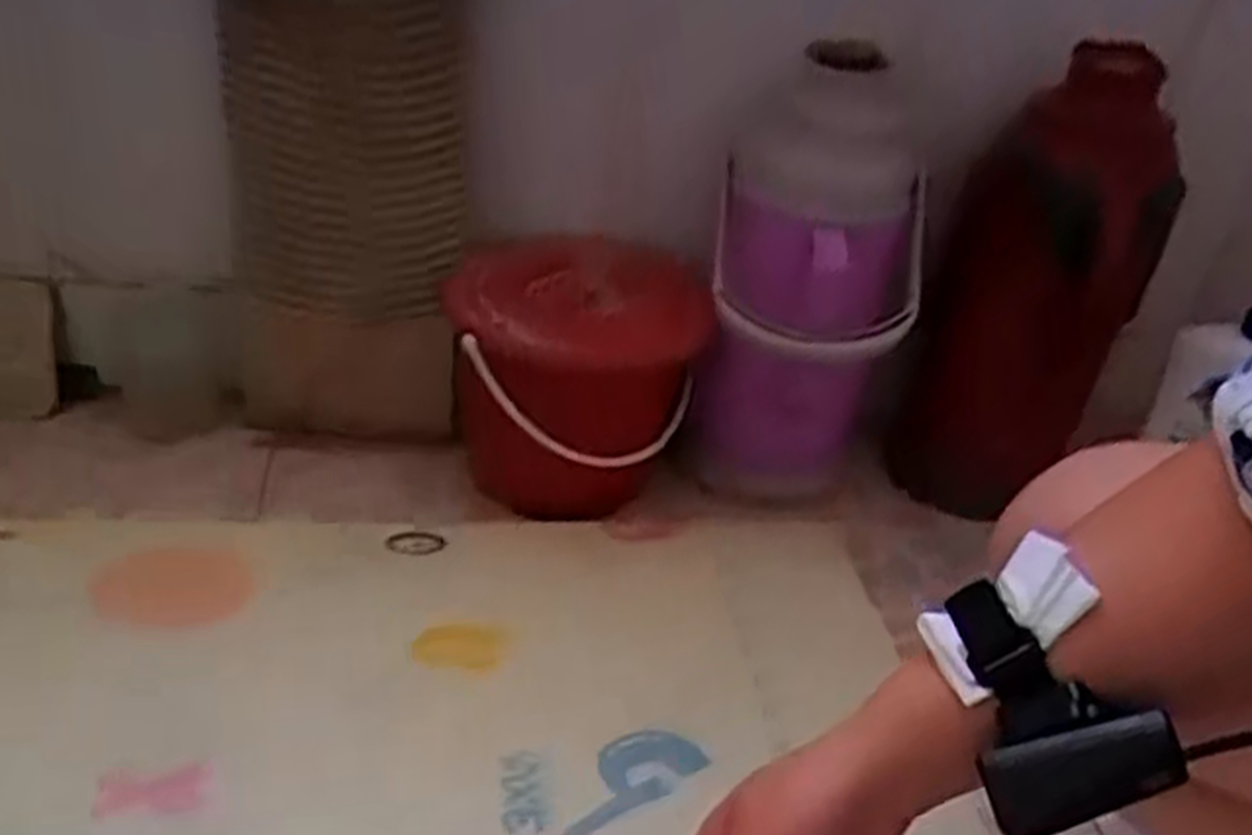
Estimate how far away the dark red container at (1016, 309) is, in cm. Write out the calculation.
Endpoints: (1143, 44), (934, 506)
Physical size ~ 41.5 cm
Size in pixels = sqrt((1143 - 934)**2 + (506 - 44)**2) = 507 px
Focal length ~ 1120 px
Distance from the camera = focal length * physical size / size in pixels = 1120 * 41.5 / 507 = 91.7 cm
